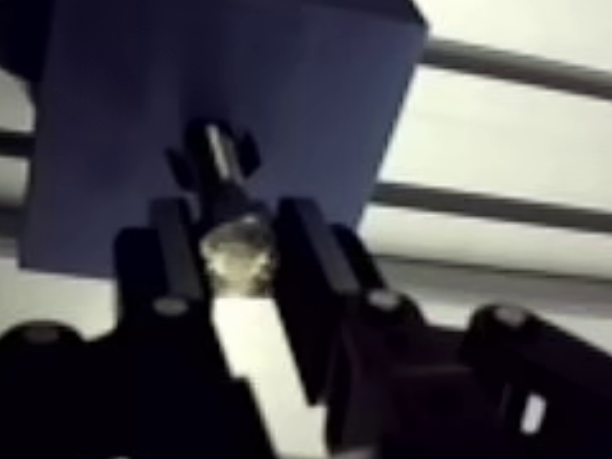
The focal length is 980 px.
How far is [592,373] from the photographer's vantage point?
0.132 metres

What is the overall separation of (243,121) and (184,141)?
13mm

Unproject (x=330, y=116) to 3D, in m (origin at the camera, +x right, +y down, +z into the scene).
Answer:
(0.005, -0.023, 0.199)

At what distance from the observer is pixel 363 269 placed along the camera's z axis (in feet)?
0.530

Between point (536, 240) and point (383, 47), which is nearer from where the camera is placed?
point (383, 47)

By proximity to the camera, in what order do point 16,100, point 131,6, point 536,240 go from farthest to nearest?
point 536,240 > point 16,100 > point 131,6

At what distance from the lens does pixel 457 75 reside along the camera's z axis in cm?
28.5

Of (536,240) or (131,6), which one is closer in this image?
(131,6)

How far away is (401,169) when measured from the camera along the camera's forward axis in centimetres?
30.2

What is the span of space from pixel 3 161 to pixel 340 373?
0.550 feet

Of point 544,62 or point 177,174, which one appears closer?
point 177,174

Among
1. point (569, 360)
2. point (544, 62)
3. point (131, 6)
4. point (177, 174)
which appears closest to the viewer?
point (569, 360)

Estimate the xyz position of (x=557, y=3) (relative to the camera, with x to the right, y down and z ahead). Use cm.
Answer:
(7.6, -6.4, 27.7)

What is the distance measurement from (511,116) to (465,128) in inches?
0.61

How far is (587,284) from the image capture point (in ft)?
1.140

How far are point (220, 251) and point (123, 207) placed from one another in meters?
0.043

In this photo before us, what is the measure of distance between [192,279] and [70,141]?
5.9 cm

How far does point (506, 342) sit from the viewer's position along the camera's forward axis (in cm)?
13.8

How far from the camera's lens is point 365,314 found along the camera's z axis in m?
0.141

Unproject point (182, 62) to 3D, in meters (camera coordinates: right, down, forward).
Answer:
(-0.024, -0.032, 0.185)

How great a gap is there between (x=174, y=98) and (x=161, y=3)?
0.021 metres

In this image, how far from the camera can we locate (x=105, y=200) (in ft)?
0.665

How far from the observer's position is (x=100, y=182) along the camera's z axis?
20.0cm
